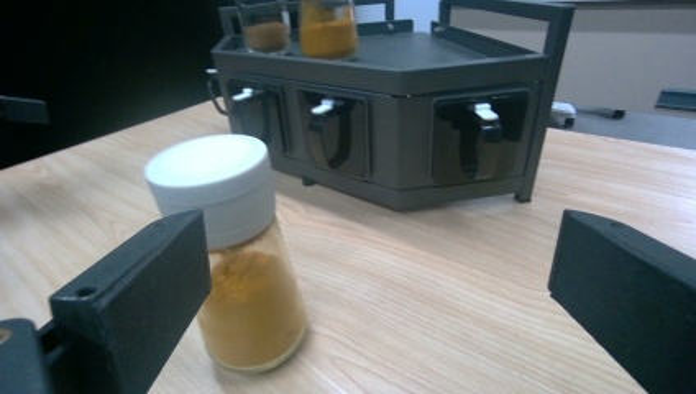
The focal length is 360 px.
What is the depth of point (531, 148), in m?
0.327
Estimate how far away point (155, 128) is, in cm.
65.7
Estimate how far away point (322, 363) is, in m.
0.231
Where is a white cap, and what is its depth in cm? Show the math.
Position in the image: (209, 174)
Edge pixels: (157, 206), (272, 177)
Size in pixels = √((272 - 157)² + (206 - 177)²) = 119 px
Physical size ≈ 5.4 cm
Depth = focal length × physical size / size in pixels = 360 × 5.4 / 119 = 16.3 cm
